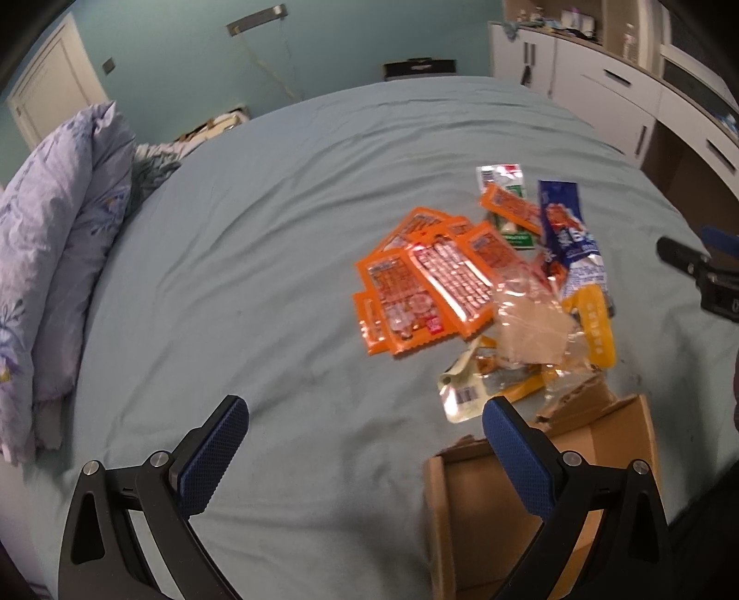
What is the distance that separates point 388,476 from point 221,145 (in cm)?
82.7

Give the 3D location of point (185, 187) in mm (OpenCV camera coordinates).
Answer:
(-413, -294, 512)

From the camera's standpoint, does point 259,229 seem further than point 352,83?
No

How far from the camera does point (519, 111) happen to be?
0.458 meters

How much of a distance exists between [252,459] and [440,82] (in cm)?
93.8

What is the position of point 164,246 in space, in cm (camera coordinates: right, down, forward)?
(-35.1, -12.1, 39.7)

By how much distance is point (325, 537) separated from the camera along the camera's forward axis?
6.48 inches

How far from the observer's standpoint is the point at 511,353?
15.0 cm

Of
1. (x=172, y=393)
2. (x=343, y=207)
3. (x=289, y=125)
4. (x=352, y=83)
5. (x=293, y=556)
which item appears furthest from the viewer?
(x=352, y=83)

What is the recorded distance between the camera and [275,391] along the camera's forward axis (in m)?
0.232

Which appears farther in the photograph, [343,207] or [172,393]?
[343,207]

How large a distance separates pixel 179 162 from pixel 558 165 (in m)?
0.955

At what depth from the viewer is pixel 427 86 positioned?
23.11 inches

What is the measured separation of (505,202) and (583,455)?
267 millimetres

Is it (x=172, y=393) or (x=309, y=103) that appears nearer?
(x=172, y=393)

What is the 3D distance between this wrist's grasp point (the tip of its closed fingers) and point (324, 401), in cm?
10.4

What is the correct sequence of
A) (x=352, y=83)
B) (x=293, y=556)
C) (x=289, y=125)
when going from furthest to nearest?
(x=352, y=83) > (x=289, y=125) > (x=293, y=556)

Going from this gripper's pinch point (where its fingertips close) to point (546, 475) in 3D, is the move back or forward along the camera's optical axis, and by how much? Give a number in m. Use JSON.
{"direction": "back", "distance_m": 0.073}

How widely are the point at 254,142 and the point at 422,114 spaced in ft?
1.258

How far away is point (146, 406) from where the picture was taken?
24.2cm

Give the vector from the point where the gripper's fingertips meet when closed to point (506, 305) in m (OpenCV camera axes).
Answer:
(0.085, -0.041, 0.028)

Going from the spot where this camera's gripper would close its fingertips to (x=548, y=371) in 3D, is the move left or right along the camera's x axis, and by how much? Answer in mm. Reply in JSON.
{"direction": "right", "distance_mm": 100}

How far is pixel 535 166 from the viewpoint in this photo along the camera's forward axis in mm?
344

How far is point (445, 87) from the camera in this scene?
573 mm

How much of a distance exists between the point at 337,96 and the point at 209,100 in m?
1.162

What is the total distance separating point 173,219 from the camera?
439 millimetres

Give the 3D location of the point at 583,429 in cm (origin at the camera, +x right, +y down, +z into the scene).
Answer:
(18.2, 9.6, 17.5)
